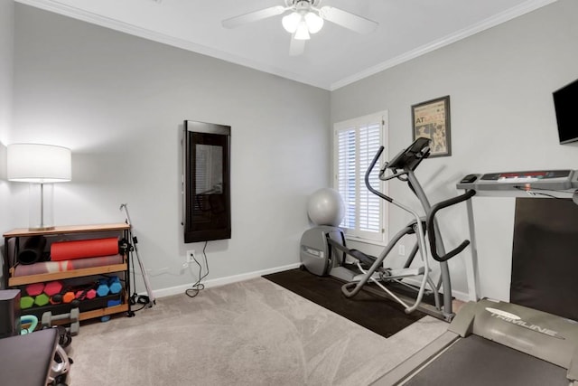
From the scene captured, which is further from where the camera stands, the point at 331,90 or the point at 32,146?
the point at 331,90

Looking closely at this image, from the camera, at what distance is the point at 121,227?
238 centimetres

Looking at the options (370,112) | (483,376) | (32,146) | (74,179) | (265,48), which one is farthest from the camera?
(370,112)

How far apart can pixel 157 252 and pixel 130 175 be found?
32.7 inches

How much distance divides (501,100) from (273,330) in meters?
2.87

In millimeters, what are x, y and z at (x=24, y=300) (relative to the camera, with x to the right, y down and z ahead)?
(-1985, 808, 2047)

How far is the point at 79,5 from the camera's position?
2377 mm

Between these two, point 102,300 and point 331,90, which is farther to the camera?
point 331,90

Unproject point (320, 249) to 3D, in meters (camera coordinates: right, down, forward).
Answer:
(0.40, 0.73, 3.47)

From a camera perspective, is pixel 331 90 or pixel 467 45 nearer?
pixel 467 45

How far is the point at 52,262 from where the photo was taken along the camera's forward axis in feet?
6.95

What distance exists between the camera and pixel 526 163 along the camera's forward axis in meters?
2.36

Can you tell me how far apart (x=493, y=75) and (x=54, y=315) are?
4.30 m

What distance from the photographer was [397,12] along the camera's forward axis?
2457 mm

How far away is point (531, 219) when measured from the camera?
7.26 feet

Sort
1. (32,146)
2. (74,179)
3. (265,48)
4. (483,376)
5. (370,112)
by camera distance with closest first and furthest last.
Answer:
(483,376) < (32,146) < (74,179) < (265,48) < (370,112)

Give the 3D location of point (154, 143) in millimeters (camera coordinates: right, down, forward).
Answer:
(-1397, -518, 2838)

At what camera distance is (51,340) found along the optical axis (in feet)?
3.99

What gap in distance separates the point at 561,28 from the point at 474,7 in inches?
26.2

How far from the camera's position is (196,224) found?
2.99m

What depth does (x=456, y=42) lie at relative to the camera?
2.81 metres

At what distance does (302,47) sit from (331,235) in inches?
85.3

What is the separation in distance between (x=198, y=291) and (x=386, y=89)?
3320 mm
